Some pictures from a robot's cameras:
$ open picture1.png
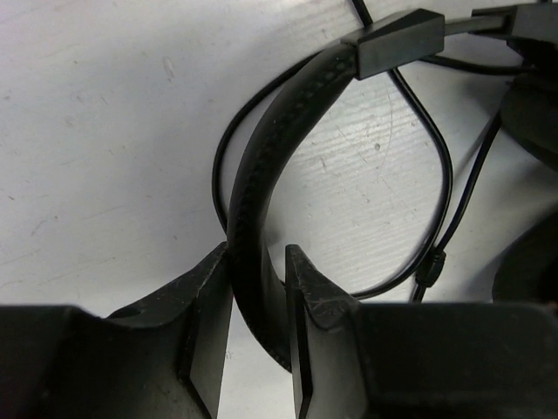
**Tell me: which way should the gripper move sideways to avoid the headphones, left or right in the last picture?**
left

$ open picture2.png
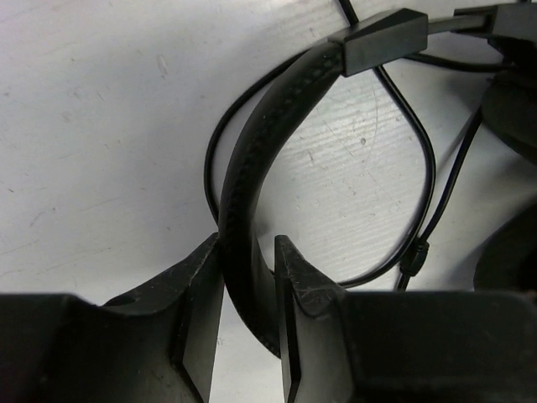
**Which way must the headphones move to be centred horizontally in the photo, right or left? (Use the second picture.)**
left

